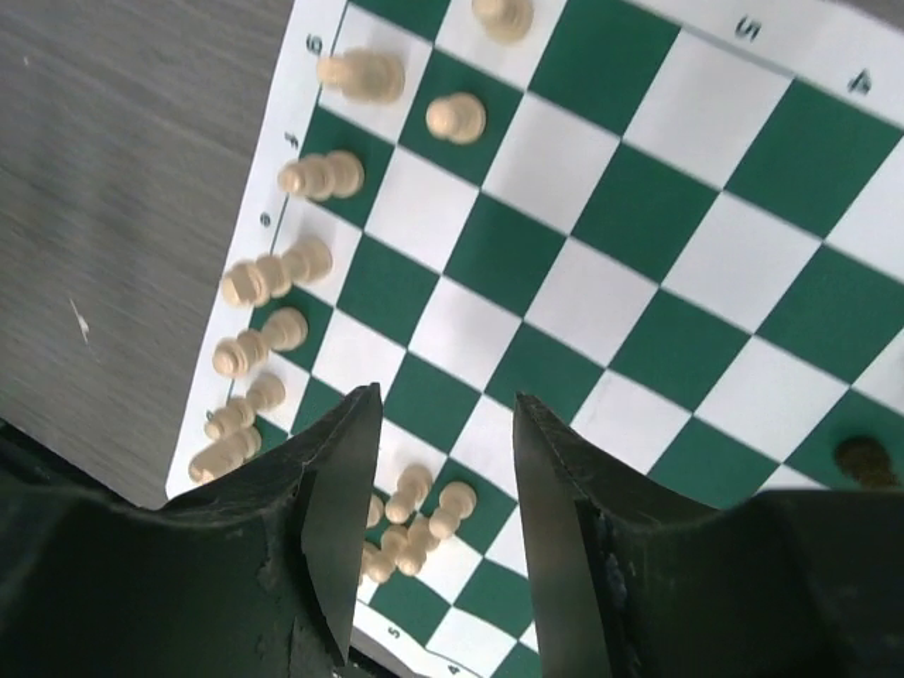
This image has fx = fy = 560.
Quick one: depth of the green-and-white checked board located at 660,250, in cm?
It's 19.4 cm away.
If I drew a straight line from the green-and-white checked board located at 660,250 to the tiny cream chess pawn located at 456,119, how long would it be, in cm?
Close to 8.3 cm.
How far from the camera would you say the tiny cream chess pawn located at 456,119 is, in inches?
I'd estimate 7.1 in.
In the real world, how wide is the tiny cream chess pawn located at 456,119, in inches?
About 0.6 in.
